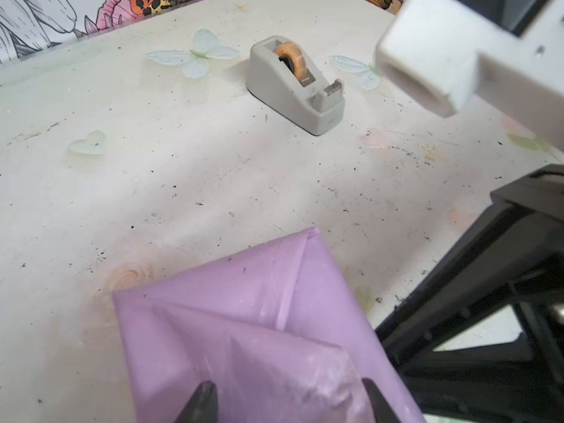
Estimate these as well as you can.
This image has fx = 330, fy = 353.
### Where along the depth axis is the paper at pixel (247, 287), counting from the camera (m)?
It's roughly 0.117 metres from the lens.

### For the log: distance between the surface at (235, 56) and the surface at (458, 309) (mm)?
Estimated: 431 millimetres.

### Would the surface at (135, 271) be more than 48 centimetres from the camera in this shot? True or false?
false

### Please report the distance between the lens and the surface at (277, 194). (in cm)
It's 31.9 centimetres away.

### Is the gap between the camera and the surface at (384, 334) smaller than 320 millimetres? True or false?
true

